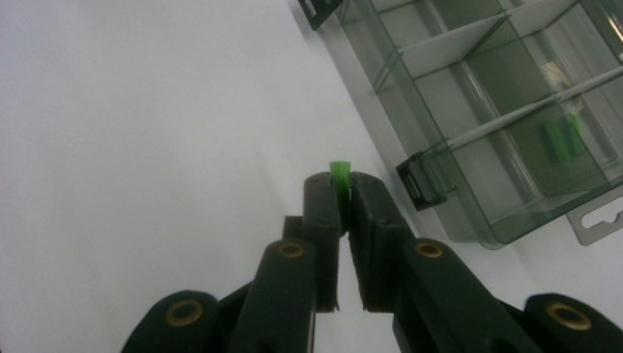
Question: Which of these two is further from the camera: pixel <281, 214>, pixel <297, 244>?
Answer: pixel <281, 214>

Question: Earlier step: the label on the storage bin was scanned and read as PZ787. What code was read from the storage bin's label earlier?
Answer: It was PZ787.

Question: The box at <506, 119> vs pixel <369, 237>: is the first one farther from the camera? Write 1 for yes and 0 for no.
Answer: 1

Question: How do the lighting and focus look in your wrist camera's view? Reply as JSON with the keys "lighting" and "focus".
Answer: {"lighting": "dim", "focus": "slightly soft"}

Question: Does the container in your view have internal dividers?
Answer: Yes, it is split into compartments by dividers.

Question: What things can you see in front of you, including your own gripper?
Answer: I can see my black gripper fingers, a small green object between their tips, and a clear compartment box with green items inside on a white surface.

